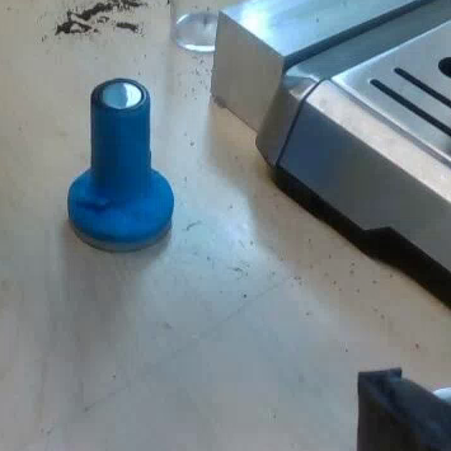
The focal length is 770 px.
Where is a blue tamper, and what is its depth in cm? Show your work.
Position in the image: (120, 165)
Endpoints: (120, 78), (120, 250)
Size in pixels = 250 - 78 = 172 px
Real size ~ 7.7 cm
Distance from the camera = focal length * real size / size in pixels = 770 * 7.7 / 172 = 34.5 cm
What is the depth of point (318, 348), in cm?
32.4
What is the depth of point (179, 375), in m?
0.315
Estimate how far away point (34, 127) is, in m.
0.418
